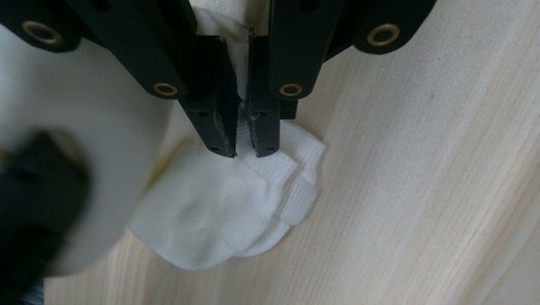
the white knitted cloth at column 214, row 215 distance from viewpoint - 12.0 centimeters
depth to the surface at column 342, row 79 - 11.1 centimeters
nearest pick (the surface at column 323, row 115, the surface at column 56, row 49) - The surface at column 56, row 49
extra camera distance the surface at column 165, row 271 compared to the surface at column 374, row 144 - 3.7 centimeters
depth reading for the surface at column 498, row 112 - 10.5 centimeters
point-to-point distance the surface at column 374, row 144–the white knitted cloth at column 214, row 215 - 7.5 centimeters
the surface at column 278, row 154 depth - 10.2 centimeters
